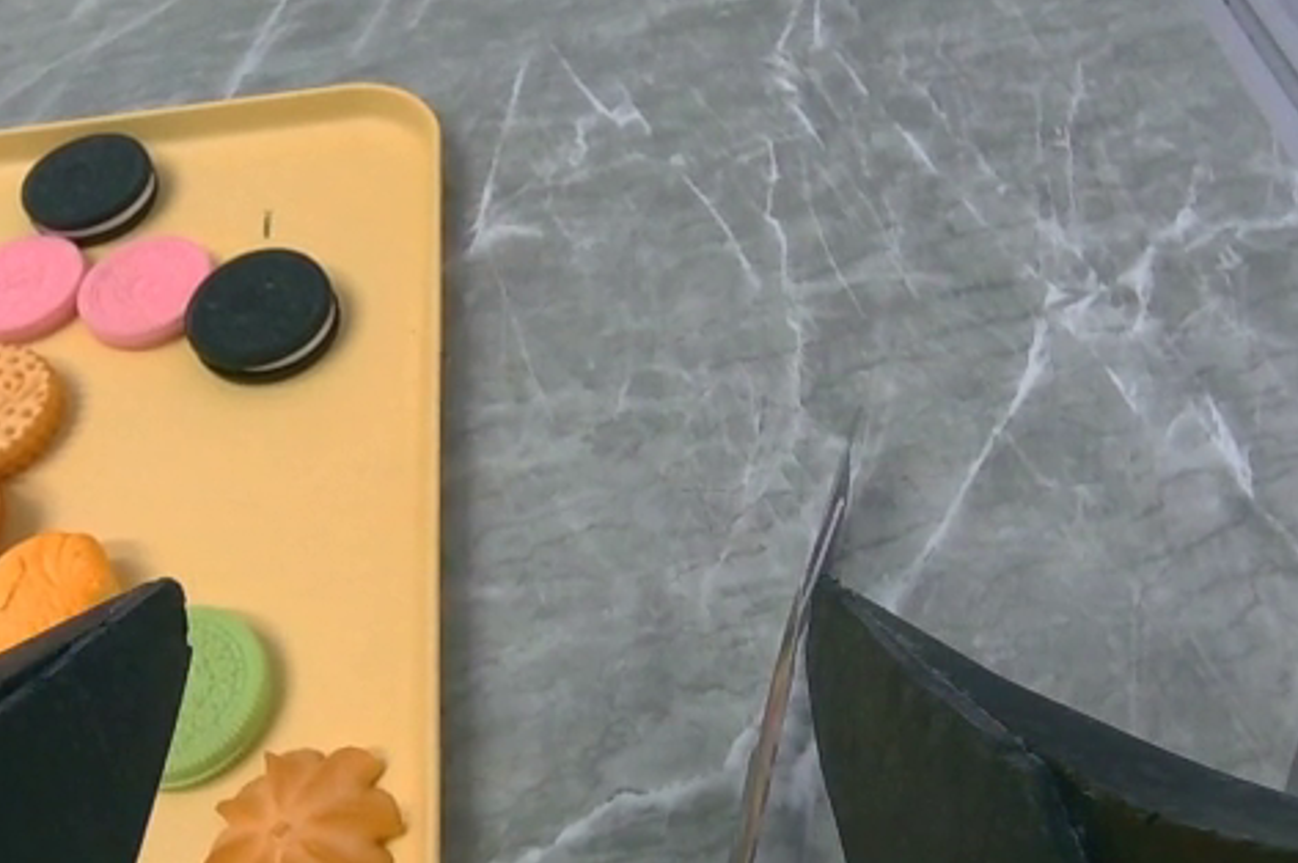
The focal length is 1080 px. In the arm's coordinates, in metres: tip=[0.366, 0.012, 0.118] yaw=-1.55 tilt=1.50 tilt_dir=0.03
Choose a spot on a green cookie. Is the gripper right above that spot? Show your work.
Green cookie: at (226, 696)
Where the gripper would land: (569, 853)
Error right in the image ≈ -0.080 m
Error up in the image ≈ 0.036 m
Image right, in the arm's axes = (cos(yaw), sin(yaw)) = (cos(-1.55), sin(-1.55)) = (0.021, -1.000)
Image up, in the arm's axes = (-sin(yaw), cos(yaw)) = (1.000, 0.021)
Move = error right * image right + error up * image up = -0.080 * (0.021, -1.000) + 0.036 * (1.000, 0.021) = (0.034, 0.081) m
Target = tip + move = (0.366, 0.012) + (0.034, 0.081) = (0.400, 0.093) m
Length of the move = sqrt(0.034^2 + 0.081^2) = 0.088 m
Lined up (within 0.02 m)? 0.088 >= 0.02, so no
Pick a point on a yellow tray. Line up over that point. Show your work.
Yellow tray: at (281, 498)
Where the gripper would land: (569, 853)
Error right in the image ≈ -0.077 m
Error up in the image ≈ 0.097 m
Image right, in the arm's axes = (cos(yaw), sin(yaw)) = (cos(-1.55), sin(-1.55)) = (0.021, -1.000)
Image up, in the arm's axes = (-sin(yaw), cos(yaw)) = (1.000, 0.021)
Move = error right * image right + error up * image up = -0.077 * (0.021, -1.000) + 0.097 * (1.000, 0.021) = (0.095, 0.079) m
Target = tip + move = (0.366, 0.012) + (0.095, 0.079) = (0.461, 0.091) m
Length of the move = sqrt(0.095^2 + 0.079^2) = 0.124 m
Already lined up (within 0.02 m)? 0.124 >= 0.02, so no
